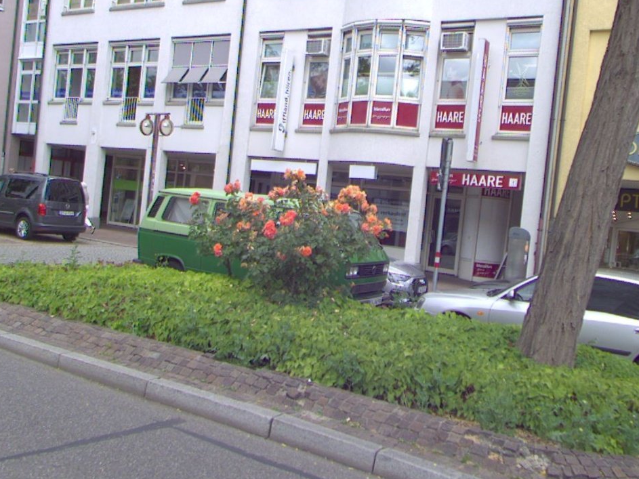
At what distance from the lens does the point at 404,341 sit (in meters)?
5.90

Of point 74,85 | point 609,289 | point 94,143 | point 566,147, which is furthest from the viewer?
point 74,85

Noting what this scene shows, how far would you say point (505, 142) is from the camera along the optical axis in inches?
683

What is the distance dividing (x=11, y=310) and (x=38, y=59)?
2486 cm

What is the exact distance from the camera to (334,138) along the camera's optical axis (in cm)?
1981

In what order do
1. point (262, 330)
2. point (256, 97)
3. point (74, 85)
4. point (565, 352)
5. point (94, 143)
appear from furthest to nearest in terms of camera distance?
point (74, 85), point (94, 143), point (256, 97), point (262, 330), point (565, 352)

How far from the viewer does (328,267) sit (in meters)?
7.26

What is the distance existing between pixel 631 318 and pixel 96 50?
75.5 feet

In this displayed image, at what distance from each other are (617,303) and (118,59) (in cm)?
2240

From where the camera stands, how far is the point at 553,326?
228 inches

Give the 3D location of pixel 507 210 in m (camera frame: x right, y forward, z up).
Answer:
(5.80, 20.47, 0.87)

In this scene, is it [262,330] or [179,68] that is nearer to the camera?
[262,330]

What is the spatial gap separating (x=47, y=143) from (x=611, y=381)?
84.5 ft

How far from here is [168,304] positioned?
6.97m

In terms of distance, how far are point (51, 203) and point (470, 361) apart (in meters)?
16.0

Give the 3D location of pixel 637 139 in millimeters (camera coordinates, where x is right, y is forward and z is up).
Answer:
(2800, 5821, 842)

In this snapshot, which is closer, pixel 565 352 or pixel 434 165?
pixel 565 352

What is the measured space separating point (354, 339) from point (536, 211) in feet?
39.5

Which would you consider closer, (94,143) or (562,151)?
(562,151)

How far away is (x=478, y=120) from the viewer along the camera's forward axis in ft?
56.5

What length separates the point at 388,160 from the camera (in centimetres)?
1862

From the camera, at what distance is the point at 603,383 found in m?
5.36

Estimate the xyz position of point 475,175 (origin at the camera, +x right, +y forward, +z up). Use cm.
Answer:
(437, 1861, 174)
